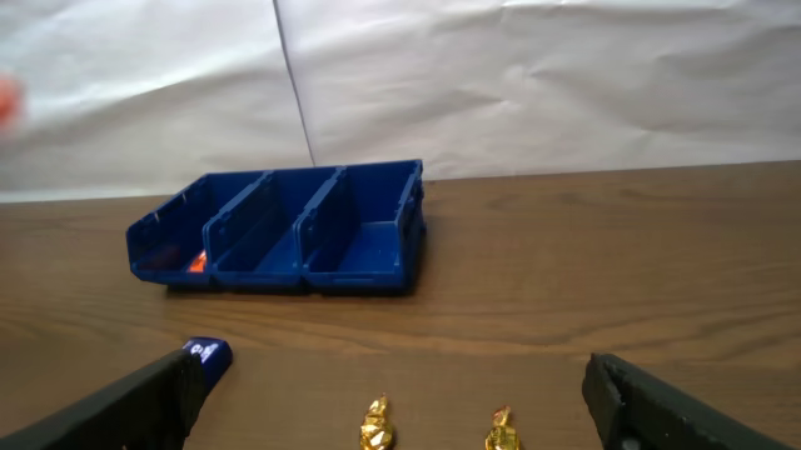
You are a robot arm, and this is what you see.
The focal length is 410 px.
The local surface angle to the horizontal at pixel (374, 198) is 85°.
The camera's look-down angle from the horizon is 29°.
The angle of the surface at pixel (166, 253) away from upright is 4°.
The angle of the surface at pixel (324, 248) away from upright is 7°.
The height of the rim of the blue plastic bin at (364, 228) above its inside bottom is 3.0 inches.
